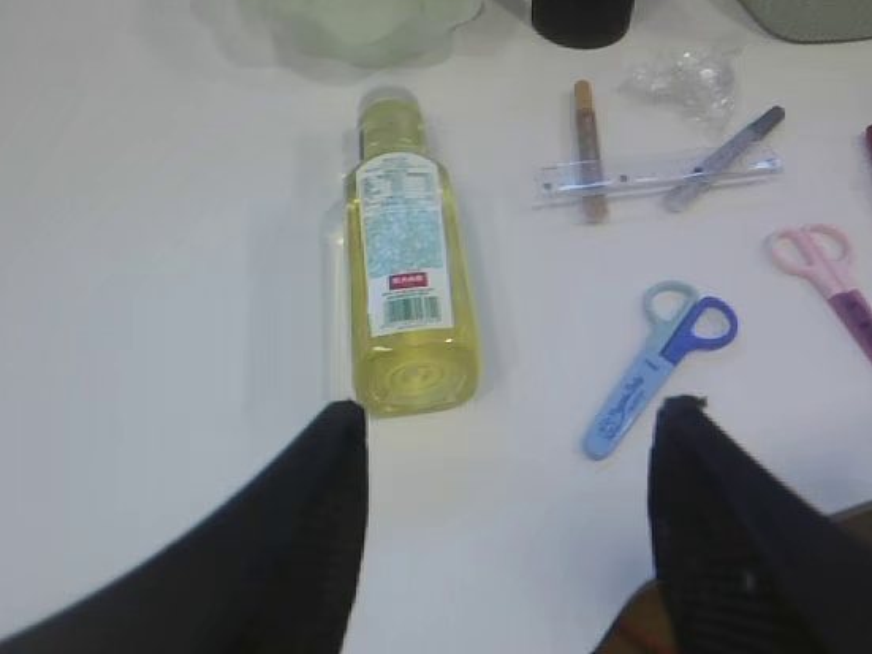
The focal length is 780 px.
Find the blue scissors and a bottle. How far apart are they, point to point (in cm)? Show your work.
Blue scissors: at (671, 341), depth ≈ 42.1 cm
Bottle: at (410, 304), depth ≈ 36.0 cm
Gap across the image ≈ 13.7 cm
Depth gap = 42.1 − 36.0 = 6.1 cm
Distance = √(gap across the image² + depth gap²) = √(13.7² + 6.1²) = 15.0 cm
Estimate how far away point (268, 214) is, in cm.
47.3
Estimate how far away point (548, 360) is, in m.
0.417
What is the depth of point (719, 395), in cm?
40.8
